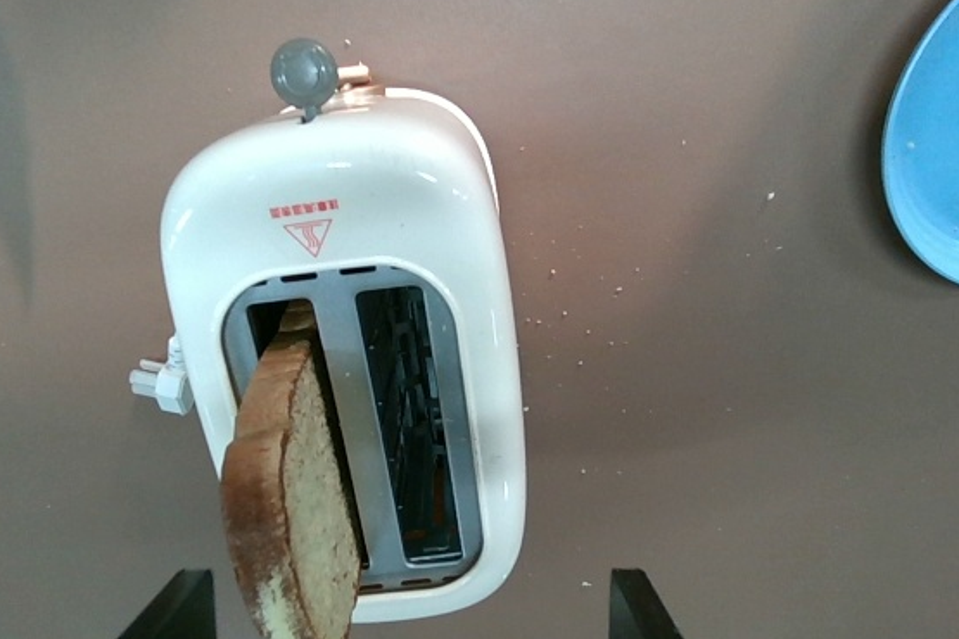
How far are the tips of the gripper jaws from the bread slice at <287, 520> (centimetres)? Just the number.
5.9
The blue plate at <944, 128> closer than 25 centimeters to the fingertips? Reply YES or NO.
NO
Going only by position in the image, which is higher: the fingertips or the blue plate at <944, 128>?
the blue plate at <944, 128>
